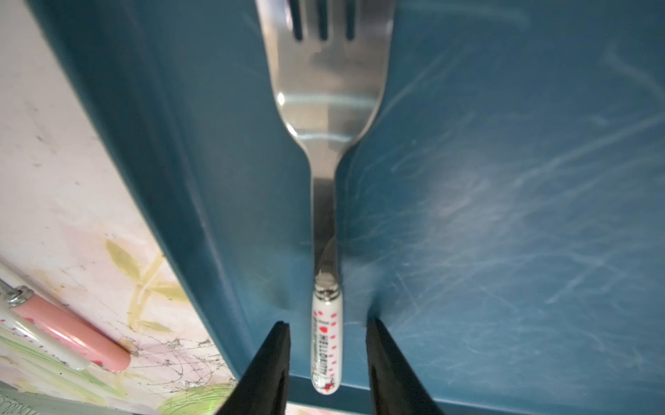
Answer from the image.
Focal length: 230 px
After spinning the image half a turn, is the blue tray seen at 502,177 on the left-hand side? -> yes
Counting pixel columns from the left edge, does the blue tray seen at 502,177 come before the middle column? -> no
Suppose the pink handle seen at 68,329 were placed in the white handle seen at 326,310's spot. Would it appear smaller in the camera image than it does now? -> no
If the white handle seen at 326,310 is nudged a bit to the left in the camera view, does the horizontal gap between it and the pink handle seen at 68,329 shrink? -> yes
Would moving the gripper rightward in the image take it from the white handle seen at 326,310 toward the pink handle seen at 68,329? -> no
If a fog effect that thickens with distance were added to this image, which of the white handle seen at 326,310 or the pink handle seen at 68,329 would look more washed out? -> the pink handle
